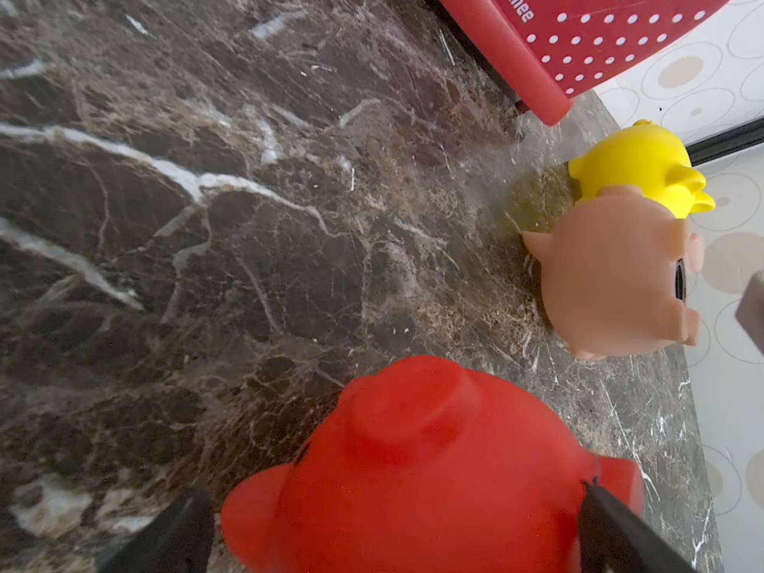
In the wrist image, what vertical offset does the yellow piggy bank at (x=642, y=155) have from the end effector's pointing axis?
up: 0.6 in
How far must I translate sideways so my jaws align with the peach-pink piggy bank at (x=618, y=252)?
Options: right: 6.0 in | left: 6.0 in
right: 6.0 in
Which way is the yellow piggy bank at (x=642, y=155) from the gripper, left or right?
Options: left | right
right
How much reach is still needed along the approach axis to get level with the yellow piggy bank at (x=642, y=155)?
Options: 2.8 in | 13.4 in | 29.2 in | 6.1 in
13.4 in
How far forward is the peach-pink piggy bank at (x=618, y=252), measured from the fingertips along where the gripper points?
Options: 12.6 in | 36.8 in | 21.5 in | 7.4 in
7.4 in
